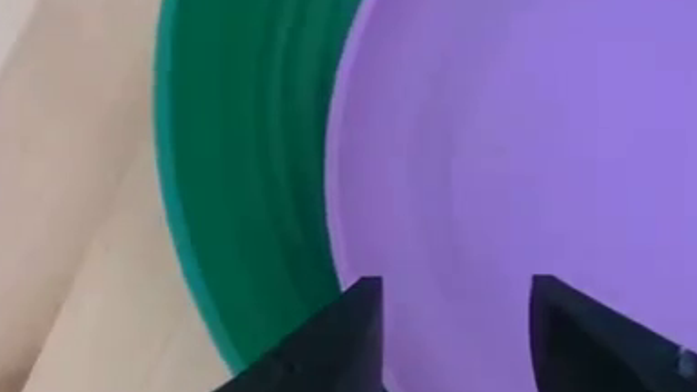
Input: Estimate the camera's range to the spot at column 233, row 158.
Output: It's 147 millimetres away.
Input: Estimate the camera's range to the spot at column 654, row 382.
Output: It's 63 millimetres away.
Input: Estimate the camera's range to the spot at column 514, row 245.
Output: It's 155 millimetres away.
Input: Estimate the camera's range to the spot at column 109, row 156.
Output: It's 186 millimetres away.
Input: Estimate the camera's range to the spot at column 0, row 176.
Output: It's 182 millimetres away.
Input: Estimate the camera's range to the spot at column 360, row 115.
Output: It's 146 millimetres away.
